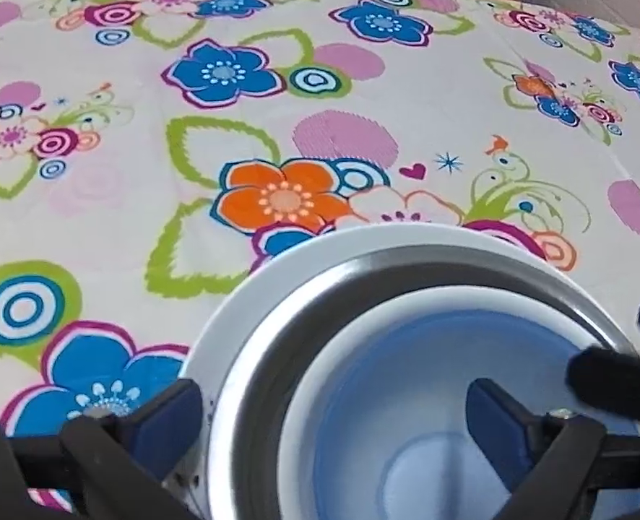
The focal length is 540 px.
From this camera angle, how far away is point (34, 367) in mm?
194

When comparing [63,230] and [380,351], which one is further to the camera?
[63,230]

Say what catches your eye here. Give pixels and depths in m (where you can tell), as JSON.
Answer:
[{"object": "steel bowl", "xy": [244, 427], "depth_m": 0.124}, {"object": "worktop", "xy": [121, 225], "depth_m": 0.248}, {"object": "plate", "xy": [251, 290]}, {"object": "blue bowl", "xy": [410, 427], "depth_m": 0.151}]

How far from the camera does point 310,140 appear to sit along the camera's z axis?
31.0 centimetres

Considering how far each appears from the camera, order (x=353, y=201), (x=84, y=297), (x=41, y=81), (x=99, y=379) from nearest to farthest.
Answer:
(x=99, y=379), (x=84, y=297), (x=353, y=201), (x=41, y=81)

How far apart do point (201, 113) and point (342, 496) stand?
0.242 meters

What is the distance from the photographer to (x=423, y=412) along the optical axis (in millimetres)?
153

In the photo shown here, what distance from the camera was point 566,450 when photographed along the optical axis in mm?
82

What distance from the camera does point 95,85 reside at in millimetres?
315

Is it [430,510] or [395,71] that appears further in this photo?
[395,71]

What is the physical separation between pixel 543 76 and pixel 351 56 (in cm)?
17.9

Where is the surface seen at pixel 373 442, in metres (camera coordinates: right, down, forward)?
(0.015, 0.052, 0.146)

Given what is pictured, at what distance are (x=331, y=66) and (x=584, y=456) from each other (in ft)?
1.110

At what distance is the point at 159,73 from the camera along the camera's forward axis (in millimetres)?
331

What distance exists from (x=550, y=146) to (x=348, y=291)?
0.269m

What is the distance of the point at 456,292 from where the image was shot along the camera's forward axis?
0.501ft

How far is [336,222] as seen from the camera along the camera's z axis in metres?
0.270

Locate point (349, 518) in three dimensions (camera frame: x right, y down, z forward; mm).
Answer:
(7, 73, 139)
